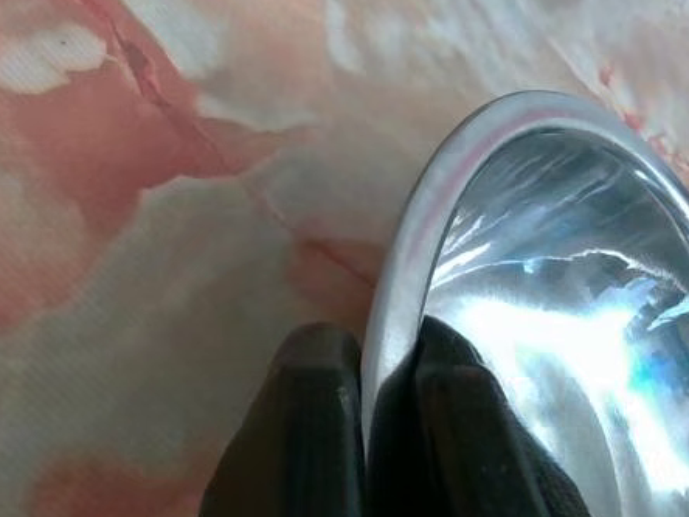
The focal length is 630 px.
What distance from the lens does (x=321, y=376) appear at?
70mm

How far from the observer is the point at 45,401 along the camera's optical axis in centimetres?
10.0

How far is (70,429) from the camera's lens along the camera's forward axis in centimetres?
10.1

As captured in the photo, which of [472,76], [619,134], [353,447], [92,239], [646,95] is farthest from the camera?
[646,95]

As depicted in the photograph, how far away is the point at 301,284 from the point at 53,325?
0.052 metres

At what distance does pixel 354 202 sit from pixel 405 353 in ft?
0.247

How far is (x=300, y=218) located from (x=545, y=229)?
0.215ft

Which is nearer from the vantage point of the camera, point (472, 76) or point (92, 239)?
point (92, 239)

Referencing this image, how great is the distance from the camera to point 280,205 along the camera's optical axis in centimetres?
14.2

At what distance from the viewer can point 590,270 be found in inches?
6.82

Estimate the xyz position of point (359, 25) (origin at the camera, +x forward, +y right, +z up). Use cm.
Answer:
(17.9, 0.4, 6.4)

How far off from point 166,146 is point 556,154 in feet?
0.288

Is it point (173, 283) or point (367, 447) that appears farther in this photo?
point (173, 283)

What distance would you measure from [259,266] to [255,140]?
30 mm

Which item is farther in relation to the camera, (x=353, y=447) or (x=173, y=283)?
(x=173, y=283)

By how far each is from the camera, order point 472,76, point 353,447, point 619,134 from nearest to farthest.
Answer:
point 353,447, point 619,134, point 472,76

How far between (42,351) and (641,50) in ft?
0.944

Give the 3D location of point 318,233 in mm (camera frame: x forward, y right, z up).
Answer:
(145, -6, 5)

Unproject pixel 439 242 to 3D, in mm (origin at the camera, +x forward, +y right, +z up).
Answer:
(105, 15, 2)

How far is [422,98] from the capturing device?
7.24 inches

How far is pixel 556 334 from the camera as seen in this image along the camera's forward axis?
173mm

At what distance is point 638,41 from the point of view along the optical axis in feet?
0.976

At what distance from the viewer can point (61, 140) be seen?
11.8 cm
